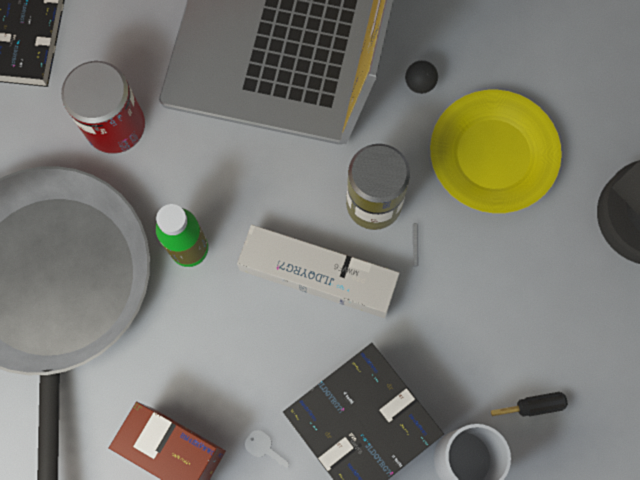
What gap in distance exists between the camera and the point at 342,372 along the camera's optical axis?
39.64 inches

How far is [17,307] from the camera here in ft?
3.609

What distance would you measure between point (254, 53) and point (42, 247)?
34.4cm

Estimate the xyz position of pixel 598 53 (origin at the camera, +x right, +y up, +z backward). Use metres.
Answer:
(0.343, 0.230, -1.176)

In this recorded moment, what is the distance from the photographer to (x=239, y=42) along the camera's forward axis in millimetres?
1170

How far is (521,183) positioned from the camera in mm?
1129

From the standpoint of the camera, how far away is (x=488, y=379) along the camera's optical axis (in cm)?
107.9

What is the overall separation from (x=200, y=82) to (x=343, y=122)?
0.181 m

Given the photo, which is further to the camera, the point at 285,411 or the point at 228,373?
the point at 228,373

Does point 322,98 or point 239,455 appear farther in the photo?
point 322,98

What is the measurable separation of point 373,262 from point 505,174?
0.190 meters

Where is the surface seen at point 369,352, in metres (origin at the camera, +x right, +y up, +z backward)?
(0.052, -0.119, -1.012)

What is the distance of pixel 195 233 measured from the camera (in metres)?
1.026

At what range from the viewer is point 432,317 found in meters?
1.097

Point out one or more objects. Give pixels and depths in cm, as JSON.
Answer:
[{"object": "screwdriver", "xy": [536, 405], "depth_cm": 105.2}, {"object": "can", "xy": [377, 186], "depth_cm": 100.9}]

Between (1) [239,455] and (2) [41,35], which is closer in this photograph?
(1) [239,455]

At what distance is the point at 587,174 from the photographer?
113.8cm

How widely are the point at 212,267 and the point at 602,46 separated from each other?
1.804 ft
